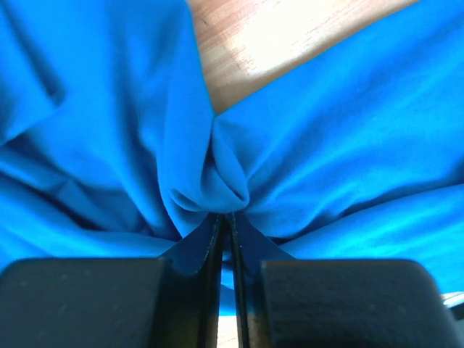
If I wanted my jaws lined up with the blue cloth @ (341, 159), how far would I slide sideways, in cm?
5.2 cm right
Estimate how far from the lens the blue cloth is. I need it in cm.
12.7 cm
